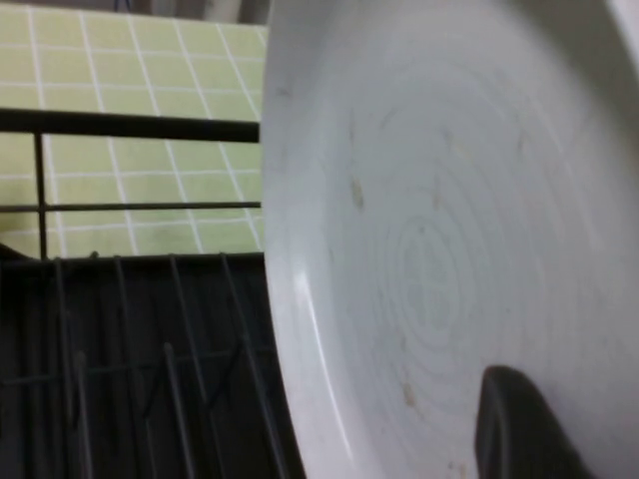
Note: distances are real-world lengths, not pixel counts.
The point at (111, 197) and the point at (41, 93) sit about 4.1 inches from each other.
In camera coordinates, the point at (41, 93) has a depth of 16.1 inches.
Of the two, the point at (626, 397) and the point at (111, 197), the farther is the point at (111, 197).
